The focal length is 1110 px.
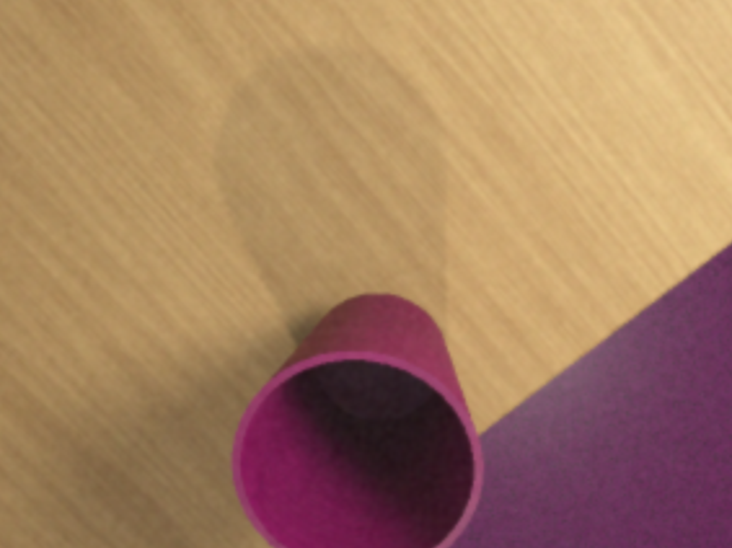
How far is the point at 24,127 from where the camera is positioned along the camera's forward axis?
46.4 centimetres

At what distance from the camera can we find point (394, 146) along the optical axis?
454 millimetres

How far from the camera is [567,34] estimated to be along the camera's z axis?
0.44 m

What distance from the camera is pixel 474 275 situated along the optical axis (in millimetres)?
466

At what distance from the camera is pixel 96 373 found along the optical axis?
49.2cm
